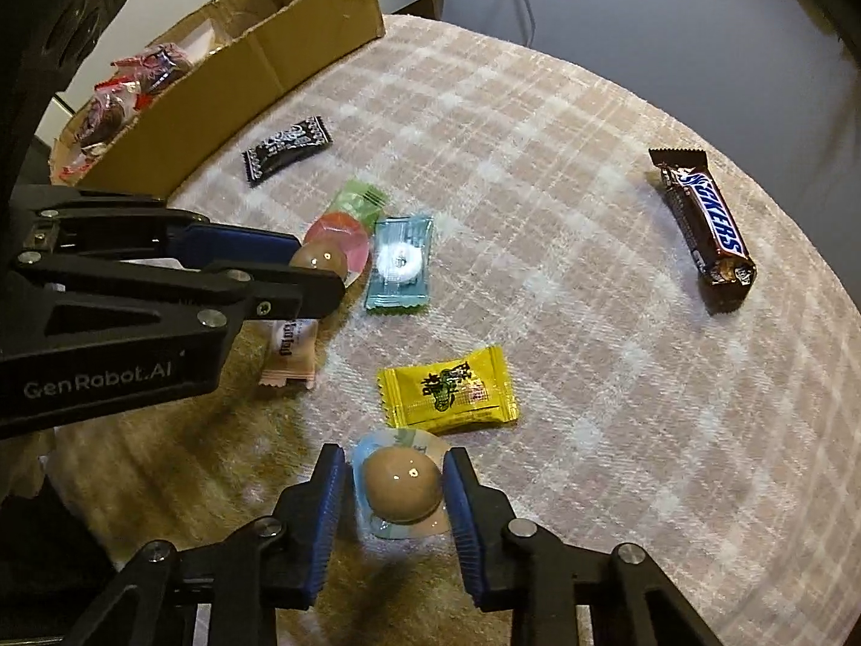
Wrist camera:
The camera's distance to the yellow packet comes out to 5.0 inches.
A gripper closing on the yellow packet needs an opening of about 1.0 inches.
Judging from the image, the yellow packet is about 1.9 inches long.
